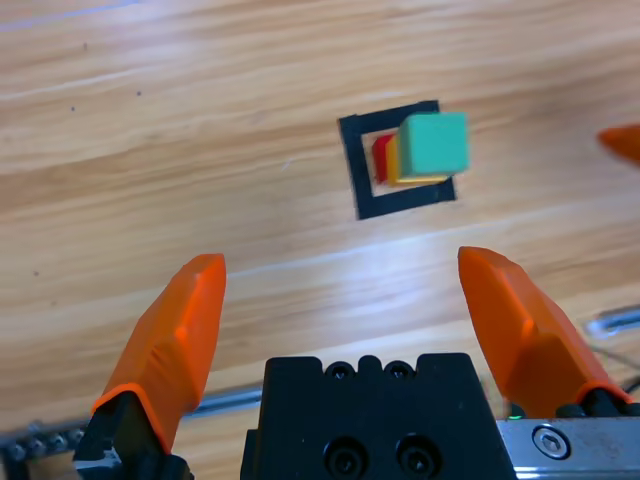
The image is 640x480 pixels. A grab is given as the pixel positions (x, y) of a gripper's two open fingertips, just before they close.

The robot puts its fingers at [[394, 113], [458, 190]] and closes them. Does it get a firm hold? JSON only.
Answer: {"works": true}

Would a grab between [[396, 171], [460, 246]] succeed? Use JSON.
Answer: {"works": false, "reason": "finger_hits_object"}

